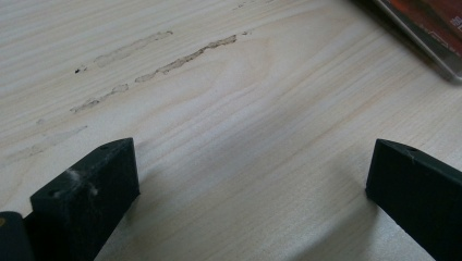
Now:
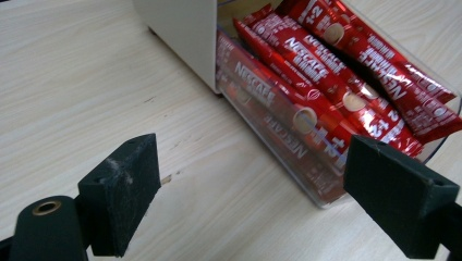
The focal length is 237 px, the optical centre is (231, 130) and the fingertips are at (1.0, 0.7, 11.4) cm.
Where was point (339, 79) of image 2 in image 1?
out of view
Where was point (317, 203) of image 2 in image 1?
[453, 78]
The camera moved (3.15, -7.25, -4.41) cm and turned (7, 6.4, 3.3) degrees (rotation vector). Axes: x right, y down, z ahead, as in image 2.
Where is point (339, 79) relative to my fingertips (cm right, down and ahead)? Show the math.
In image 1: out of view, so can't triangulate
Estimated depth ≈ 16.2 cm
Right of the camera = (x - centre x) · depth / focal length = (339 - 231) · 16.2 / 237 = 7.4 cm
Down from the camera = (y - centre y) · depth / focal length = (79 - 130) · 16.2 / 237 = -3.5 cm
From the fingertips = (right, down, depth) - fingertips = (7.4, -3.5, 16.2) - (1.0, 0.7, 11.4) = (6.4, -4.2, 4.8) cm
Is that point where the fingertips would close? no
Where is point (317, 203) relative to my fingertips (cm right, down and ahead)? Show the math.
In image 1: (453, 78)
Lens distortion: small
Without the rotation = (453, 78) rotated by (-7, -6.4, -3.3) degrees = (402, 100)
Disparity in y = 100 - 203 = -103 px
Pixels from centre = 100 - 130 = -30 px
Depth = (focal length · move down - pixels from centre · move ahead) / disparity = (237 · (-7.25) - (-30) · (-4.41)) / (-103) = (-1718.25 - 132.3) / (-103) = -1850.55 / (-103) = 18.0 cm
Right of the camera = (x - centre x) · depth / focal length = (317 - 231) · 18.0 / 237 = 6.5 cm
Down from the camera = (y - centre y) · depth / focal length = (203 - 130) · 18.0 / 237 = 5.5 cm
From the fingertips = (right, down, depth) - fingertips = (6.5, 5.5, 18.0) - (1.0, 0.7, 11.4) = (5.5, 4.8, 6.6) cm
Is that point where the fingertips would close? no
